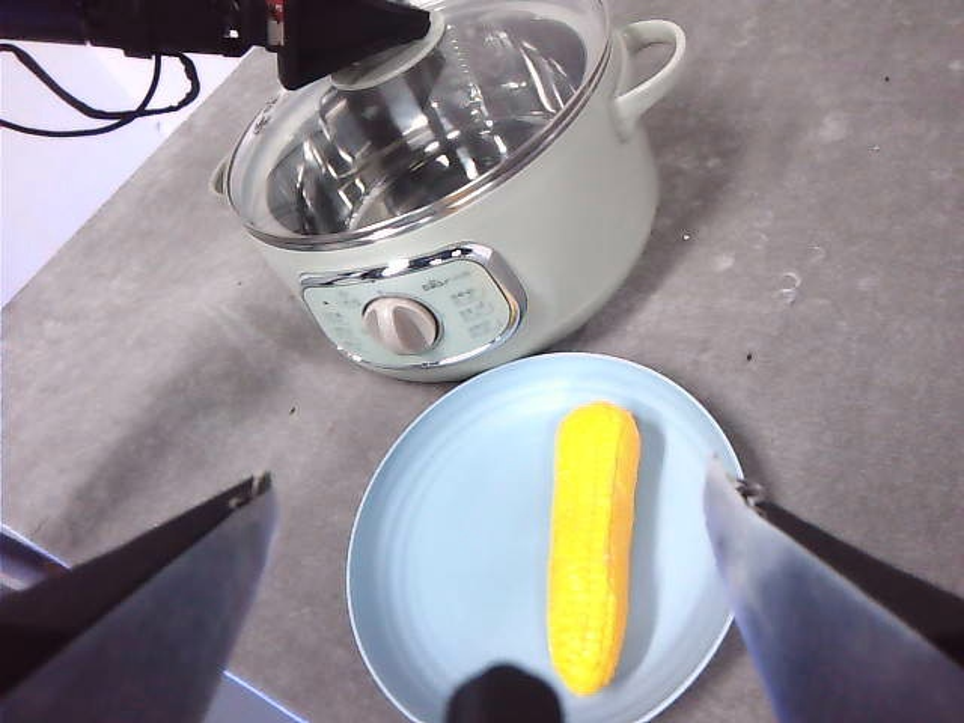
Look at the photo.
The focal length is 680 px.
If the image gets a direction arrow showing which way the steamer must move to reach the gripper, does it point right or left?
Left

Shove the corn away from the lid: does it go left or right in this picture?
Right

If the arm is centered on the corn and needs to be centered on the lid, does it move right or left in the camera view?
Left

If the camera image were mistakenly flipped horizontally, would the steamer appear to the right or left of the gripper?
Left

